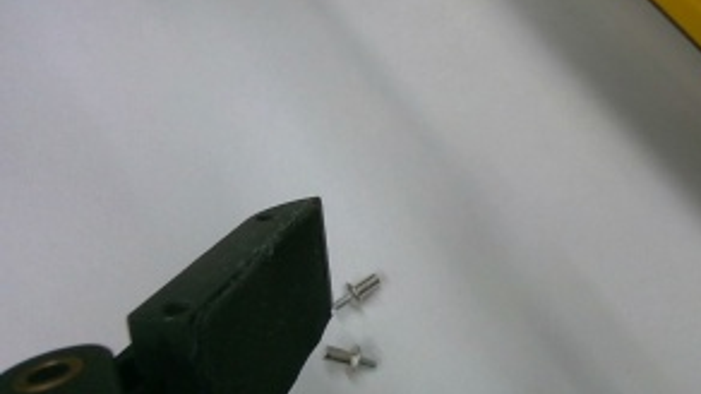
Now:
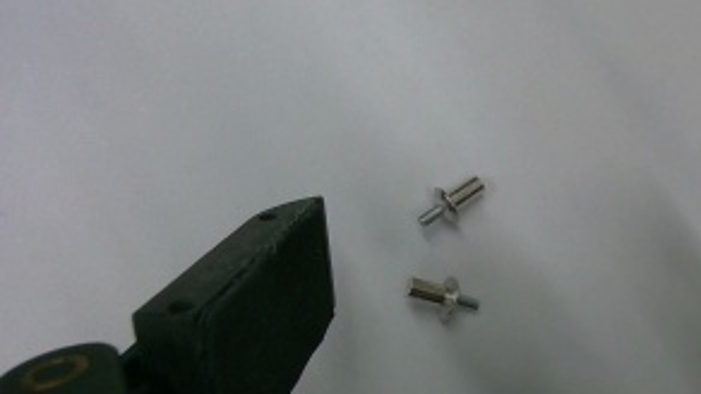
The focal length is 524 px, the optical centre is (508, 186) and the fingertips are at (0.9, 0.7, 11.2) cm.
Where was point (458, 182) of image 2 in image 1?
[361, 278]
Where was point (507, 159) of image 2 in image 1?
[400, 259]
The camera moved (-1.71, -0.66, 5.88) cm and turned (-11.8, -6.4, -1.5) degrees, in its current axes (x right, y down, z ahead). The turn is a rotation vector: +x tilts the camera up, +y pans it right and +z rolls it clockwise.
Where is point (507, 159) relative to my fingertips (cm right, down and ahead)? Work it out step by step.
In image 1: (400, 259)
Lens distortion: small
With the camera's turn undone = (400, 259) rotated by (11.8, 6.4, 1.5) degrees = (460, 148)
Parallax in x = 460 - 507 = -47 px
Pixels from centre = 460 - 508 = -48 px
Depth = (focal length * move right - pixels from centre * move ahead) / parallax = (524 * (-1.71) - (-48) * 5.88) / (-47) = (-896.04 - (-282.24)) / (-47) = -613.8 / (-47) = 13.1 cm
Right of the camera = (x - centre x) * depth / focal length = (507 - 508) * 13.1 / 524 = 0.0 cm
Down from the camera = (y - centre y) * depth / focal length = (159 - 186) * 13.1 / 524 = -0.7 cm
Offset = (right, down, depth) - fingertips = (0.0, -0.7, 13.1) - (0.9, 0.7, 11.2) = (-0.9, -1.4, 1.9) cm
Between the fingers? no
